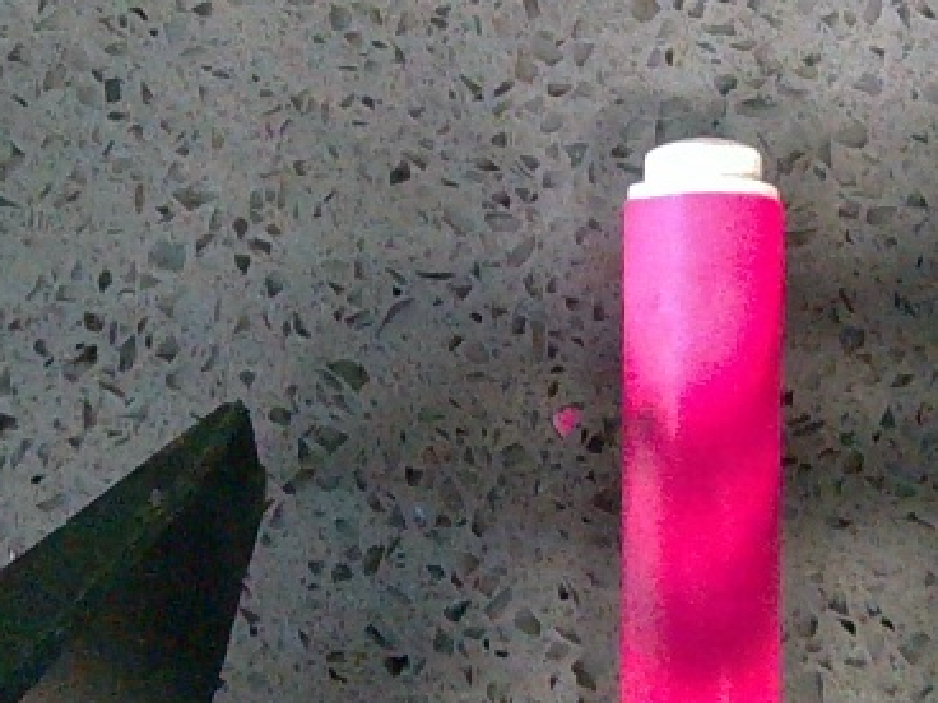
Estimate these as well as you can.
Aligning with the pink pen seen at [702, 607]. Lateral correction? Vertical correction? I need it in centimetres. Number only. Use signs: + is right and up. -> 0.4, -0.8
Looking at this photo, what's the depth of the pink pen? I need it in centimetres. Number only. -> 9.2
